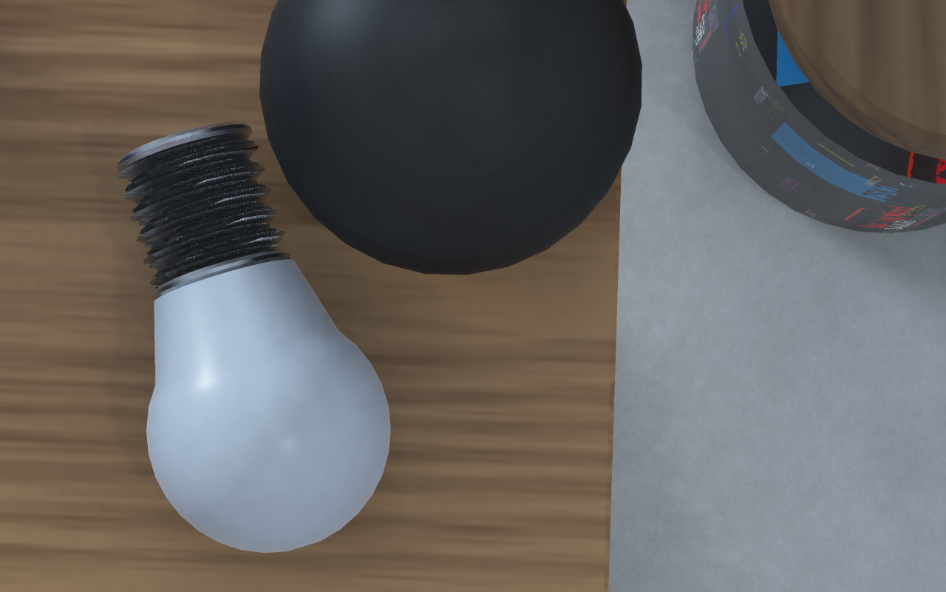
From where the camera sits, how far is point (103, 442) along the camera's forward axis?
0.438 m

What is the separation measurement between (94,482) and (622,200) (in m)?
0.147

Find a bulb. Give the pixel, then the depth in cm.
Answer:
[246, 357], 40.1 cm

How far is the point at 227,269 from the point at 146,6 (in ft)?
0.216

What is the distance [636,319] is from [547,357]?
8.5 centimetres

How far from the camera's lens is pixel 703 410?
1.711ft

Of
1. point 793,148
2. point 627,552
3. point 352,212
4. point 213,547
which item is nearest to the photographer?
point 352,212

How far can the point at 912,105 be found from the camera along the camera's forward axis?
0.420m

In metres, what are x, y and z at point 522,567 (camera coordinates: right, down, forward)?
(0.009, 0.050, 0.438)

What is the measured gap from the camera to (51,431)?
0.438 metres

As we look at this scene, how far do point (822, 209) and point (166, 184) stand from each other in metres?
0.158

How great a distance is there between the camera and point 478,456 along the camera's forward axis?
439 millimetres

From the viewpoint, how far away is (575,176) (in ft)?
1.285

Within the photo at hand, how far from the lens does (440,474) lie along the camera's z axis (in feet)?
1.439

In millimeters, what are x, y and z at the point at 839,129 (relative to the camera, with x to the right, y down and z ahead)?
(68, -31, 438)

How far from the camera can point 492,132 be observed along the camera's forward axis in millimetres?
380

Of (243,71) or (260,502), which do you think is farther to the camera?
(243,71)

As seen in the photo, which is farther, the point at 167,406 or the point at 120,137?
the point at 120,137
